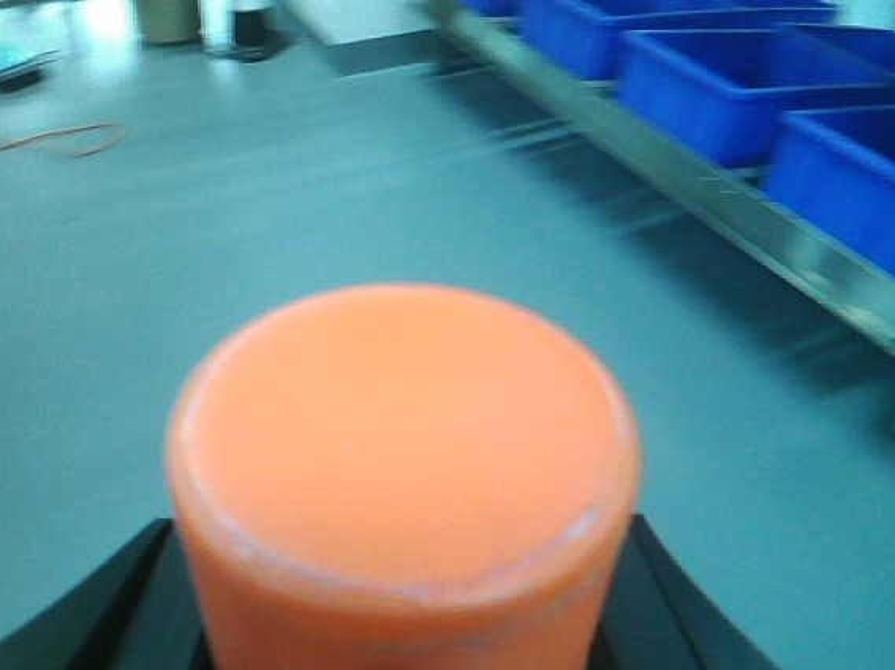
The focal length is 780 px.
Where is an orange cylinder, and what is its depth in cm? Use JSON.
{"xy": [399, 474], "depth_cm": 7.6}
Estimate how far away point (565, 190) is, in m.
2.114
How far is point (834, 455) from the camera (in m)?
1.490
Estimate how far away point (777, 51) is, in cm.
175.7
